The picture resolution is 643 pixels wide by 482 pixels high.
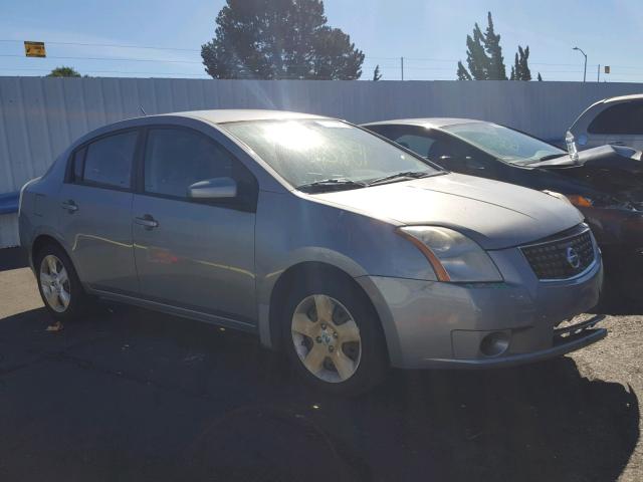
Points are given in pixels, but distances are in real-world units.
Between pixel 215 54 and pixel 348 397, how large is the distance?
5495 centimetres

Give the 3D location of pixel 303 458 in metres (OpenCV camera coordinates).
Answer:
(-0.08, 1.01, 3.09)

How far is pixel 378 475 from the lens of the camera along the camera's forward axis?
292 cm

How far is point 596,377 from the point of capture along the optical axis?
3.84 meters

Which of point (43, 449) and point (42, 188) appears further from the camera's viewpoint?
point (42, 188)

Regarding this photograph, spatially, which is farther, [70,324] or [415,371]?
[70,324]

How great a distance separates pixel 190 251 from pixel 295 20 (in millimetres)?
54775

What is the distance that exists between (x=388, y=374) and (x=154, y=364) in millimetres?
1700

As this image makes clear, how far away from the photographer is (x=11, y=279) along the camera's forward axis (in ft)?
24.4

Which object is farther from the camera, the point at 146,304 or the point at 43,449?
the point at 146,304

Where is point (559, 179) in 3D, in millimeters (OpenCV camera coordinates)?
(2117, -550, 5938)

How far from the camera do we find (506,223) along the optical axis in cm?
353

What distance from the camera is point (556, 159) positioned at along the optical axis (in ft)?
21.2

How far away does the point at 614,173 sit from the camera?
19.0 ft

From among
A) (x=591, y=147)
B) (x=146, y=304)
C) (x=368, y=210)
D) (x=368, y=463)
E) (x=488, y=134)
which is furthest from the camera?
(x=591, y=147)

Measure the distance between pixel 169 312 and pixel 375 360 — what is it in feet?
5.78

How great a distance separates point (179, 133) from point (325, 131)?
1.03m

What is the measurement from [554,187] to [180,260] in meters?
3.43

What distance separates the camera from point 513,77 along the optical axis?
52781 millimetres

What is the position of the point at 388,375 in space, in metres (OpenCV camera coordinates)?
(0.37, 0.73, 3.65)

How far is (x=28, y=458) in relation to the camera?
3.25 meters

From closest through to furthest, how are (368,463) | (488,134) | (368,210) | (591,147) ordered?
(368,463), (368,210), (488,134), (591,147)

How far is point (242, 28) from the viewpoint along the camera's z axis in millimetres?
54906
